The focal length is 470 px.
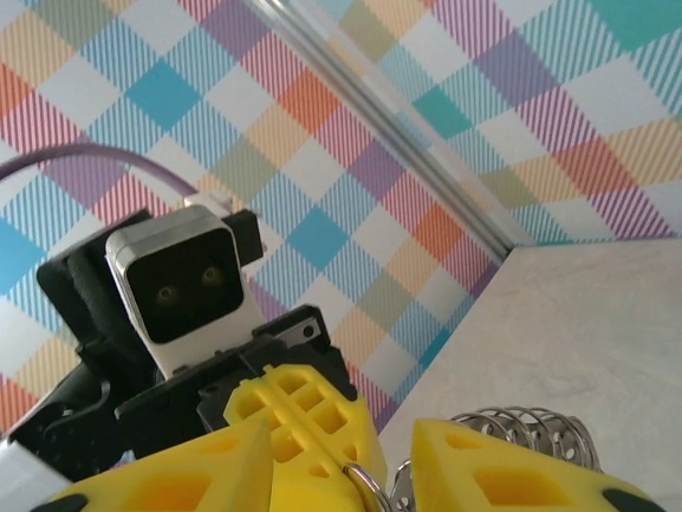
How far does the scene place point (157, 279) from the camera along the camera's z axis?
16.5 cm

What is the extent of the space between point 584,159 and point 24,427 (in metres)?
0.683

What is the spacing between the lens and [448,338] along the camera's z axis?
0.845 meters

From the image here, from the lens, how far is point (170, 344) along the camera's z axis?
19.5 centimetres

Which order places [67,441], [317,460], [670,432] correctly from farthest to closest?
[670,432] > [67,441] > [317,460]

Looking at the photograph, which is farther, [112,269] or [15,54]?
[15,54]

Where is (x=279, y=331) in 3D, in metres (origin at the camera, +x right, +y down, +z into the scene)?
(-0.029, 0.036, 0.220)

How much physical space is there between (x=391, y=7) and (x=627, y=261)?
484mm

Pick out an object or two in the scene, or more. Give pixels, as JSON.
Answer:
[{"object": "pinched ring", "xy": [368, 493]}]

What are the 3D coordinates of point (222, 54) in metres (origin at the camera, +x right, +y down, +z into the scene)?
(-0.201, -0.342, 0.791)

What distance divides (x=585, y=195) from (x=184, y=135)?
0.635 meters

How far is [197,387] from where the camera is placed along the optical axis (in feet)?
0.614

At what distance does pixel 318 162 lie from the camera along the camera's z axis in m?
0.842

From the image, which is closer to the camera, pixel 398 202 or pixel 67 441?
pixel 67 441

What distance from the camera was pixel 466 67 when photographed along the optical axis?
65.4cm

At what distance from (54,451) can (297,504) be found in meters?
0.202

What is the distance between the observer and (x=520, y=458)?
72 mm

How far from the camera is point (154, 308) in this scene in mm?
169
